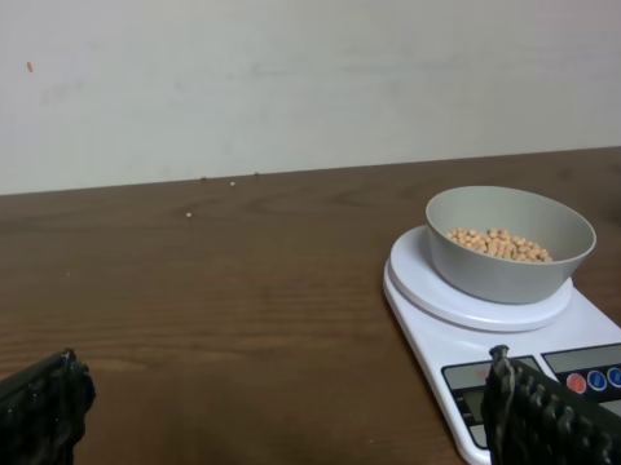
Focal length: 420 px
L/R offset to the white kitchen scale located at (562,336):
right: 19.5 cm
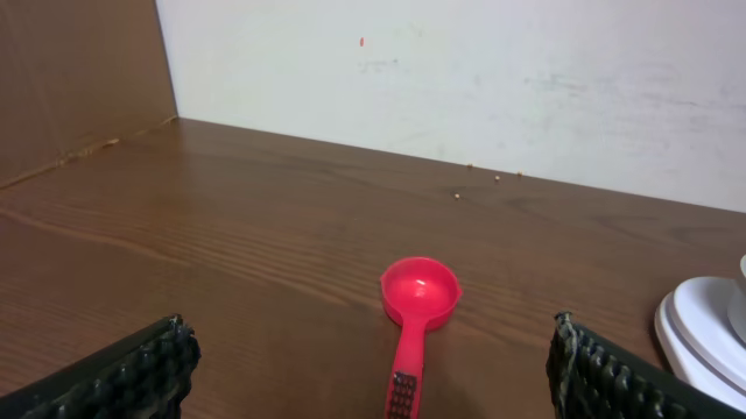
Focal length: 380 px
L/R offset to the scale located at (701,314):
right: 25.7 cm
